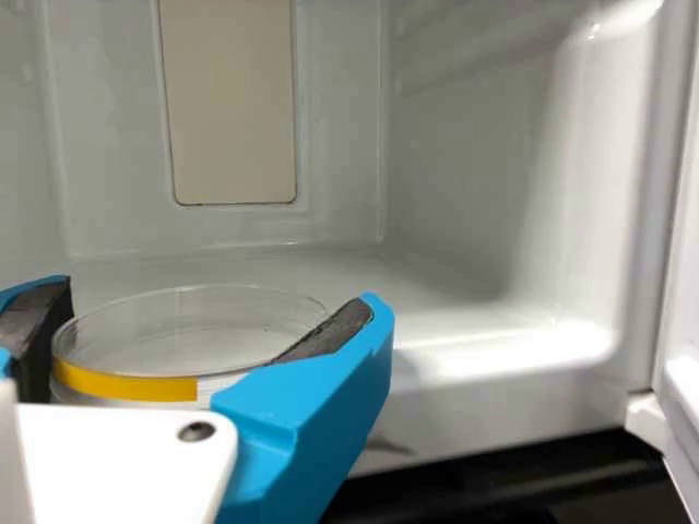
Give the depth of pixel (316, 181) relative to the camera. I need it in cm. Roughly 32.6 cm from the viewpoint.
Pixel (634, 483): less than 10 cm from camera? No
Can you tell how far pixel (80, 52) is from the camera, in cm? Its depth is about 27.9 cm.
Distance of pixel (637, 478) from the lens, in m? Its depth is about 0.166 m.
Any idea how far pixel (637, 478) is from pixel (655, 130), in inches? ~4.5 in
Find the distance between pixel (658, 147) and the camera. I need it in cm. It's about 14.5 cm away.
